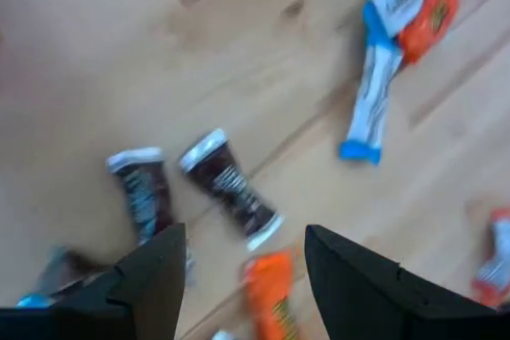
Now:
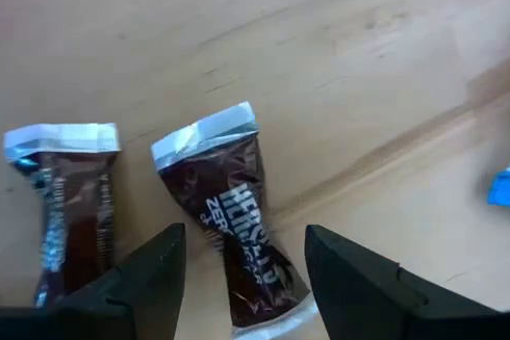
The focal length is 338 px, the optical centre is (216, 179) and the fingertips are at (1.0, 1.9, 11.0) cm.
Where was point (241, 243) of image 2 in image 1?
[236, 193]
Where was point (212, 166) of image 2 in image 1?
[212, 162]
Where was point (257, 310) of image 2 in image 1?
[249, 228]
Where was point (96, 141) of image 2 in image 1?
[152, 156]
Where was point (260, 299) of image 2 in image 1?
[251, 221]
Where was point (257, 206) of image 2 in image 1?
[239, 174]
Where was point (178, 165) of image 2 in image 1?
[196, 166]
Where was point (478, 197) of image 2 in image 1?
[336, 157]
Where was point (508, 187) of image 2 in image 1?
[349, 148]
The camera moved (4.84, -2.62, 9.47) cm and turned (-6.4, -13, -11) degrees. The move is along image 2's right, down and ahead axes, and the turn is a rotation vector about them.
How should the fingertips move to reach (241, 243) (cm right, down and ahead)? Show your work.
In image 1: (236, 193)
Lens distortion: small
With the camera's turn undone = (236, 193) rotated by (6.4, 13, 11) degrees = (316, 166)
Parallax in y = 166 - 243 = -77 px
Pixels from centre = 166 - 179 = -13 px
Depth = (focal length * move down - pixels from centre * move ahead) / parallax = (338 * (-2.62) - (-13) * 9.47) / (-77) = (-885.56 - (-123.11)) / (-77) = -762.45 / (-77) = 9.9 cm
Right of the camera = (x - centre x) * depth / focal length = (241 - 216) * 9.9 / 338 = 0.7 cm
Down from the camera = (y - centre y) * depth / focal length = (243 - 179) * 9.9 / 338 = 1.9 cm
From the fingertips = (right, down, depth) - fingertips = (0.7, 1.9, 9.9) - (1.0, 1.9, 11.0) = (-0.3, 0.0, -1.1) cm
Would the fingertips close on that exact spot? yes
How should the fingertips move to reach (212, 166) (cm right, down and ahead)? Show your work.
In image 1: (212, 162)
Lens distortion: small
With the camera's turn undone = (212, 162) rotated by (6.4, 13, 11) degrees = (297, 130)
Parallax in x = 297 - 212 = 85 px
Pixels from centre = 297 - 216 = 81 px
Depth = (focal length * move right - pixels from centre * move ahead) / parallax = (338 * 4.84 - 81 * 9.47) / 85 = (1635.92 - 767.07) / 85 = 868.85 / 85 = 10.2 cm
Right of the camera = (x - centre x) * depth / focal length = (212 - 216) * 10.2 / 338 = -0.1 cm
Down from the camera = (y - centre y) * depth / focal length = (166 - 179) * 10.2 / 338 = -0.4 cm
From the fingertips = (right, down, depth) - fingertips = (-0.1, -0.4, 10.2) - (1.0, 1.9, 11.0) = (-1.1, -2.3, -0.8) cm
Would the fingertips close on that exact spot? no
